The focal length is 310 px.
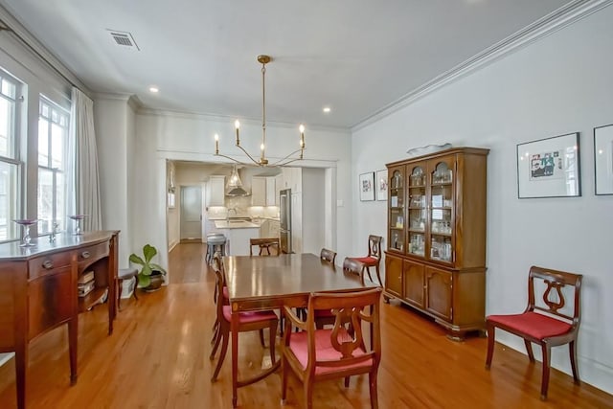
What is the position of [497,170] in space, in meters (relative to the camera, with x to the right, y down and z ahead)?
(1.92, -0.35, 3.07)

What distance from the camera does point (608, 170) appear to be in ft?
7.22

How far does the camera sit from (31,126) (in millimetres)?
2926

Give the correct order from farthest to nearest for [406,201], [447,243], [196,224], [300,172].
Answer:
[196,224]
[300,172]
[406,201]
[447,243]

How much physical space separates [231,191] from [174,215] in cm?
307

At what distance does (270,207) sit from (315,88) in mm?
6213

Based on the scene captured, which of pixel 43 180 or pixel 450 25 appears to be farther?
pixel 43 180

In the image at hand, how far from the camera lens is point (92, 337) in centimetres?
310

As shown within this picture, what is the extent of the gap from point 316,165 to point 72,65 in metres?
3.75

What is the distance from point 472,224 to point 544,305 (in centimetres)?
90

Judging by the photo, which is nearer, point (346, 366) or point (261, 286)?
point (346, 366)

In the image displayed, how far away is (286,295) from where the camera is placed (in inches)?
80.7

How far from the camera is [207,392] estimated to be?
2.21 m

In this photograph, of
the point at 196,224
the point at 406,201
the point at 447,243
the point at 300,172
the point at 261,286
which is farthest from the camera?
the point at 196,224

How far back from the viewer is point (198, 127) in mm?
5082

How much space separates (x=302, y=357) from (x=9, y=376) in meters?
2.38

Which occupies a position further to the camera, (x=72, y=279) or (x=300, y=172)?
(x=300, y=172)

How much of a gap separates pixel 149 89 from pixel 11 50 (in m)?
1.49

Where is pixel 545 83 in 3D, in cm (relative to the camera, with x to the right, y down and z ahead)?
(207, -104, 264)

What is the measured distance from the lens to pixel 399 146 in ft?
15.1

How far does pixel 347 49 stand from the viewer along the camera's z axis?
2.98 meters

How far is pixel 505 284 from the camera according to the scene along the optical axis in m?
3.01

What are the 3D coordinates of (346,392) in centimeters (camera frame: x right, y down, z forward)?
(29, 138, 225)
